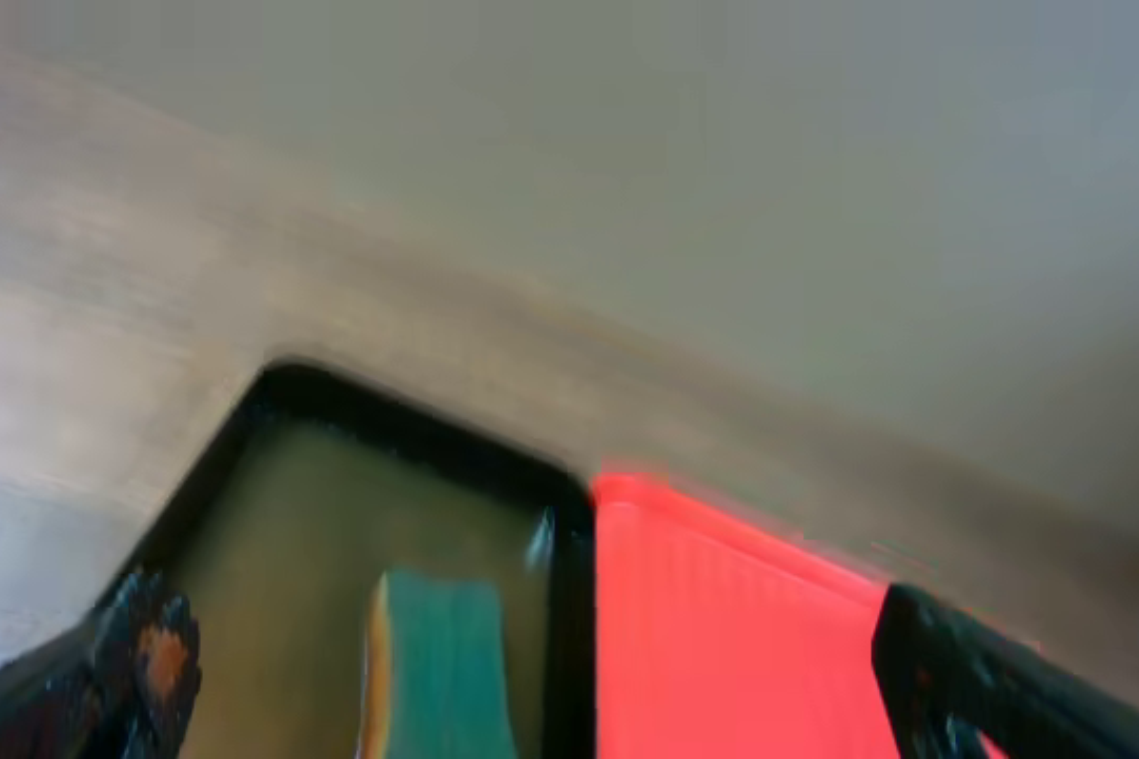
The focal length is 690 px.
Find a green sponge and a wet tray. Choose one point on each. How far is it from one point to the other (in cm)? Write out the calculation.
Green sponge: pixel (437, 717), depth ≈ 25.3 cm
Wet tray: pixel (344, 485), depth ≈ 35.0 cm
Difference in the image plane ≈ 9.4 cm
Depth difference = 35.0 - 25.3 = 9.7 cm
Straight-line distance = √(difference in the image plane² + depth difference²) = √(9.4² + 9.7²) = 13.5 cm
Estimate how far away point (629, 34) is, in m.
0.522
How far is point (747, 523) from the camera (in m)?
0.465
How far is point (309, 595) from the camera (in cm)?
29.7
